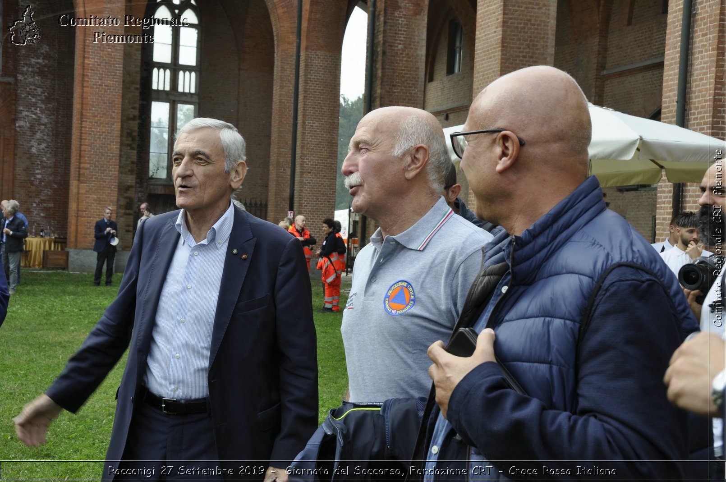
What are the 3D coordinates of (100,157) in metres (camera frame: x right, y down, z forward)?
(-7.84, -2.50, 21.03)

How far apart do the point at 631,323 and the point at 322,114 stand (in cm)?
2071

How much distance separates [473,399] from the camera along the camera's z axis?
53.6 inches

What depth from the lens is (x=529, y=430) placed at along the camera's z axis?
1.29 metres

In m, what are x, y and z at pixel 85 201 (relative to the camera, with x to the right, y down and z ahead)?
(-8.24, -1.18, 20.88)

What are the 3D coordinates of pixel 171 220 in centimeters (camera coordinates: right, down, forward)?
(-80, -9, 295)

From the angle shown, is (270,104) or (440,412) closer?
(440,412)

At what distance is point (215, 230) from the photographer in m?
2.79

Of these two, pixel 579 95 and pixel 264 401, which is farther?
pixel 264 401

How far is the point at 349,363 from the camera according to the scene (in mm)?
2354

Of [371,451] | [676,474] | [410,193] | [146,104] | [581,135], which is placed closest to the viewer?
[676,474]

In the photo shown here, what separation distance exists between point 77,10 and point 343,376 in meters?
17.8

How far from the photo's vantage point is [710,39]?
9000mm

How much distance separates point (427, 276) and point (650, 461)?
109cm

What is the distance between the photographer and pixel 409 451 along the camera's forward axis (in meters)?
1.84

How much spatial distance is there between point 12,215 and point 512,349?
15448 millimetres

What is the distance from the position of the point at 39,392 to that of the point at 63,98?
21.6 m

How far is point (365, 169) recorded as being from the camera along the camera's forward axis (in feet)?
8.12

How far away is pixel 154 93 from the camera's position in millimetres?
27969

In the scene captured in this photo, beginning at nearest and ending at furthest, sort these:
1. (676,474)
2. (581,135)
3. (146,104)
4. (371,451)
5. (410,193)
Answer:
(676,474), (581,135), (371,451), (410,193), (146,104)

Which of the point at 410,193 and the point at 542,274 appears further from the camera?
the point at 410,193

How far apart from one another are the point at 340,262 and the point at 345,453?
38.5 feet

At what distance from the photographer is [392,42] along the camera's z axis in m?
17.1
